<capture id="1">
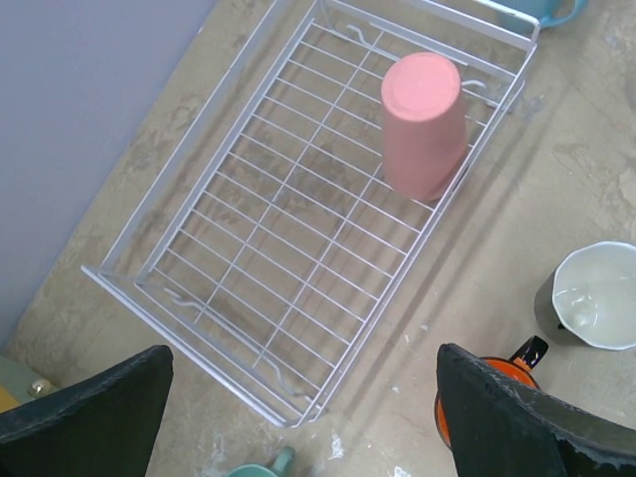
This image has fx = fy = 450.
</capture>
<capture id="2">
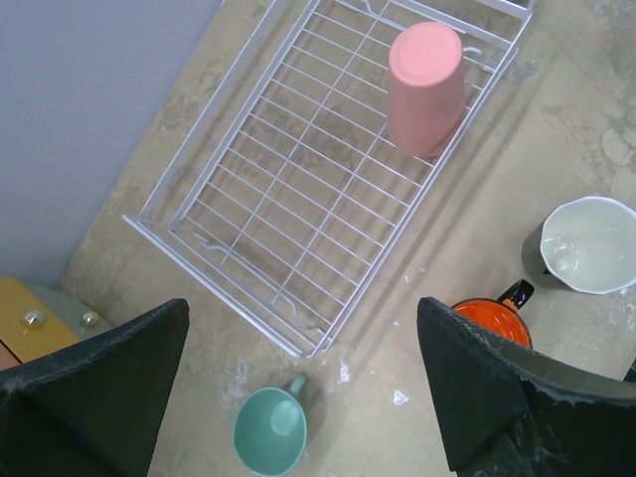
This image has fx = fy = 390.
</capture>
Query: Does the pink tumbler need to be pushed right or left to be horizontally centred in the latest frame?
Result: left
